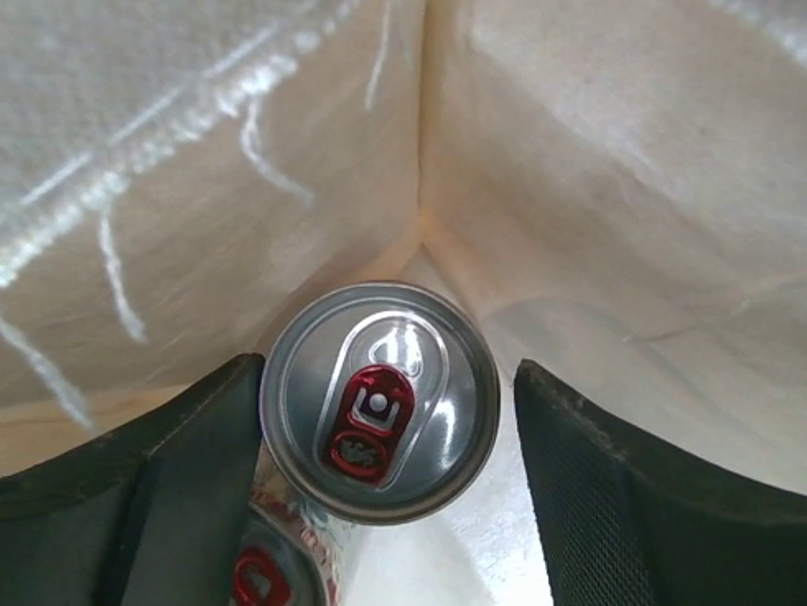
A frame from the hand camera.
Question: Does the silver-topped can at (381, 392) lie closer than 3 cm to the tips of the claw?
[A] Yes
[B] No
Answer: A

